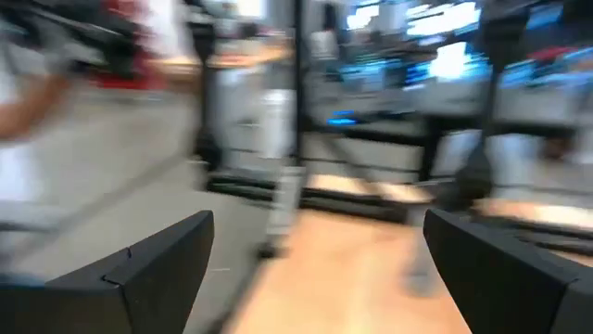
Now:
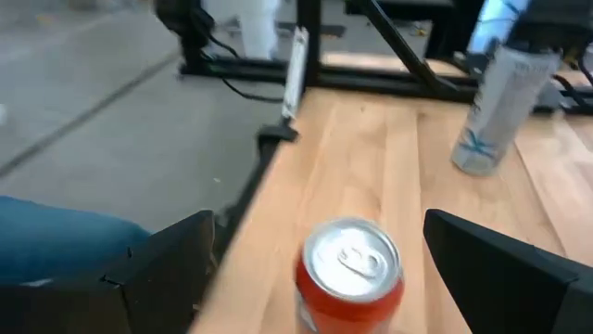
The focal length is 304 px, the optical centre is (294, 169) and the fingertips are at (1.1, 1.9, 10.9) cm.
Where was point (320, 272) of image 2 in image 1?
out of view
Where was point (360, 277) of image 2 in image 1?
out of view
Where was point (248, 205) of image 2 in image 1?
[232, 320]
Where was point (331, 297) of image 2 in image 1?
out of view
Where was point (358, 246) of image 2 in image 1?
out of view
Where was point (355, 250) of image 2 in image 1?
out of view
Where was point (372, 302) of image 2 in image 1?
out of view
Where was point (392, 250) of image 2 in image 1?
out of view
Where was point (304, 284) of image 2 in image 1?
out of view
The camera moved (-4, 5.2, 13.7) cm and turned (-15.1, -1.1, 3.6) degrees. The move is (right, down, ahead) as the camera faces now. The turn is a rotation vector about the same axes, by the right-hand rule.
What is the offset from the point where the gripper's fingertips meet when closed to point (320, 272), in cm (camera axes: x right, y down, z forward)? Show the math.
Match in image 1: out of view, so can't triangulate
Depth ≈ 16.1 cm
Right of the camera = (x − centre x) × depth ÷ focal length = (320 − 294) × 16.1 ÷ 304 = 1.4 cm
Down from the camera = (y − centre y) × depth ÷ focal length = (272 − 169) × 16.1 ÷ 304 = 5.5 cm
Offset = (right, down, depth) − fingertips = (1.4, 5.5, 16.1) − (1.1, 1.9, 10.9) = (0.3, 3.6, 5.2) cm
Is that point where the fingertips would close? no
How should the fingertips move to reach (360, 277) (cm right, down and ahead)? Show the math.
Match in image 1: out of view, so can't triangulate
Depth ≈ 15.9 cm
Right of the camera = (x − centre x) × depth ÷ focal length = (360 − 294) × 15.9 ÷ 304 = 3.5 cm
Down from the camera = (y − centre y) × depth ÷ focal length = (277 − 169) × 15.9 ÷ 304 = 5.6 cm
Offset = (right, down, depth) − fingertips = (3.5, 5.6, 15.9) − (1.1, 1.9, 10.9) = (2.4, 3.7, 5.0) cm
Is that point where the fingertips would close? no
